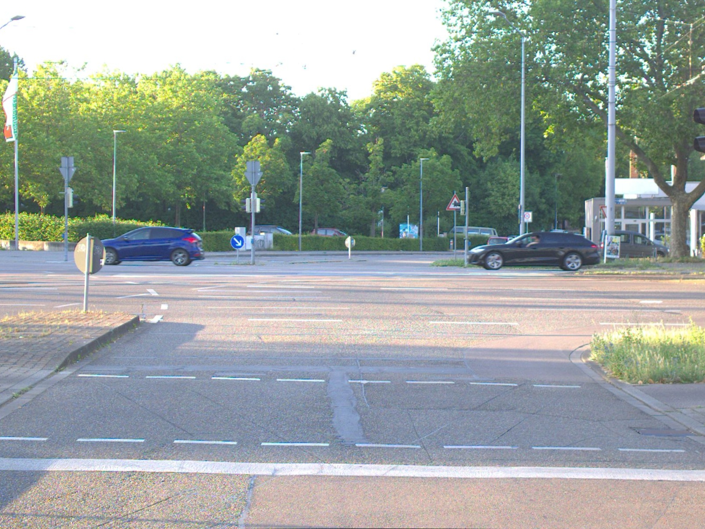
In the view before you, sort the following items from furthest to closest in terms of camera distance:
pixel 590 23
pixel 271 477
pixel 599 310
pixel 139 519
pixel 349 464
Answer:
pixel 590 23 → pixel 599 310 → pixel 349 464 → pixel 271 477 → pixel 139 519

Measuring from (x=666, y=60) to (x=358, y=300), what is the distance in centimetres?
4214

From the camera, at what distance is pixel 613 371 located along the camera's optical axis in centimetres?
1791

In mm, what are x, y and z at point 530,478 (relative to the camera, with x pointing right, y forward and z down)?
(1183, 10044, 1414)

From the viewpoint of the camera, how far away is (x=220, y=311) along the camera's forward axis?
27.2m

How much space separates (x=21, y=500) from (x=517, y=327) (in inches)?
661

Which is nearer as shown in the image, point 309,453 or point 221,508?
point 221,508

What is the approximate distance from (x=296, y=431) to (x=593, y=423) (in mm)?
2855

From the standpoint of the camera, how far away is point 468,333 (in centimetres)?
2360

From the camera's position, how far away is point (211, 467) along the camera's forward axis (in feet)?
33.5

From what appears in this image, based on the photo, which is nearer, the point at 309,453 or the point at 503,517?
the point at 503,517

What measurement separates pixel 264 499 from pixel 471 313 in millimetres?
18601

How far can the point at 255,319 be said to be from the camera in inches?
991

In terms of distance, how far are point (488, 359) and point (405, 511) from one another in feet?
34.2

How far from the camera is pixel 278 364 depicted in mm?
17534

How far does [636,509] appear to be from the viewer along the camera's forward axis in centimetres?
891

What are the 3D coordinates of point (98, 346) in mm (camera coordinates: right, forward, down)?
(-3054, 18212, 976)

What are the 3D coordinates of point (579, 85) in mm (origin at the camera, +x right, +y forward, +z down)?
(9617, 63868, -7543)

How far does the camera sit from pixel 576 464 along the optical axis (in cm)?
1081

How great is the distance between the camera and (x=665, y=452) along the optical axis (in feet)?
38.1

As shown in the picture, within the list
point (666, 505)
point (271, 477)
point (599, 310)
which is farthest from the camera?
point (599, 310)

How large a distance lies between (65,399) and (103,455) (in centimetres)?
338

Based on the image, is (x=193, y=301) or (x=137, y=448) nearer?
(x=137, y=448)
